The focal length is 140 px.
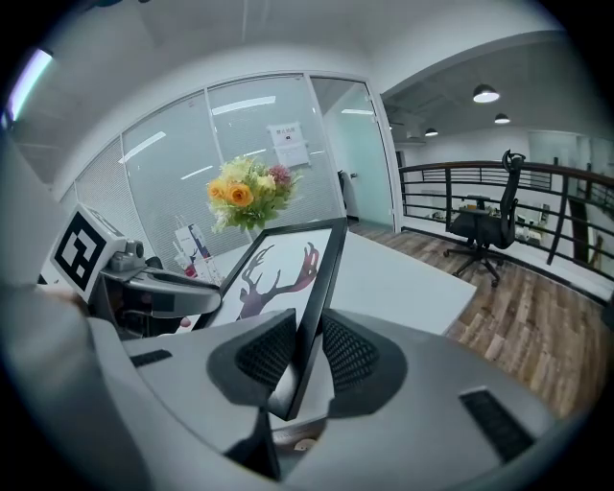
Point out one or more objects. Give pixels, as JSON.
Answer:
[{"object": "office chair", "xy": [484, 228]}]

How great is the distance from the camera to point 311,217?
1.704 metres

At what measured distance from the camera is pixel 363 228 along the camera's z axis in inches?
108.97

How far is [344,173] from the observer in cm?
281.7

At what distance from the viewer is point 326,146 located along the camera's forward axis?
1527mm

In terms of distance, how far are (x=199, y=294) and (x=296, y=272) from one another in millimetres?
110

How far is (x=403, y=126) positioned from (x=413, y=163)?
131.7cm

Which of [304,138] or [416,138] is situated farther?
[416,138]

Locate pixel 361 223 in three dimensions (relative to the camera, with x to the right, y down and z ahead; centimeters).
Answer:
(109.9, -37.0, 300.7)

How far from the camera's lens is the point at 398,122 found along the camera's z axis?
3.420 m

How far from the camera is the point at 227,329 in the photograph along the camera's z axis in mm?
71

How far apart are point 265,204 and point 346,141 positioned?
111.46 inches

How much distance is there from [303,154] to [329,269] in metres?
1.649

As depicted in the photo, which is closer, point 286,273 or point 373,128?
point 286,273

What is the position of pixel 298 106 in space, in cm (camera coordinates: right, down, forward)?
(-12.7, -151.9, 129.0)

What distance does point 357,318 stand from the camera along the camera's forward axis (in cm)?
8.8

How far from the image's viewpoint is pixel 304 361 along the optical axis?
0.093 m

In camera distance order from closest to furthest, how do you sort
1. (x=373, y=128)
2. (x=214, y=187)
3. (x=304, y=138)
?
(x=214, y=187) → (x=304, y=138) → (x=373, y=128)
